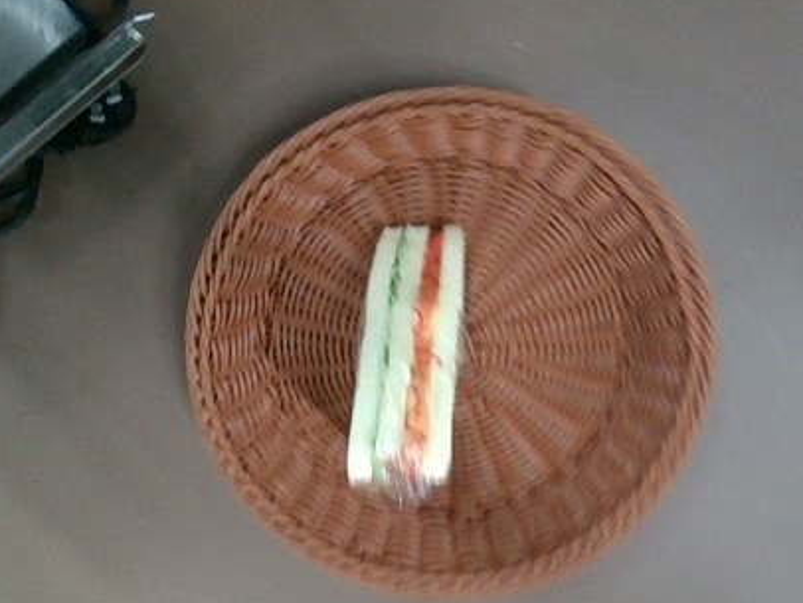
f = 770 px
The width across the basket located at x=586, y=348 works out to 297 millimetres.
